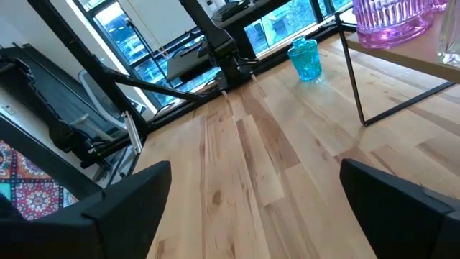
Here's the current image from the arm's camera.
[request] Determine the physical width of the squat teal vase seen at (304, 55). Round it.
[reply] About 6 centimeters
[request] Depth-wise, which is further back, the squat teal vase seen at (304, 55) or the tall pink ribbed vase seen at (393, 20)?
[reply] The squat teal vase
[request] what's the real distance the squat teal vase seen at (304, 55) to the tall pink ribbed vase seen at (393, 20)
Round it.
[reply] About 33 centimeters
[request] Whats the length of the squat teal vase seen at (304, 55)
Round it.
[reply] About 10 centimeters
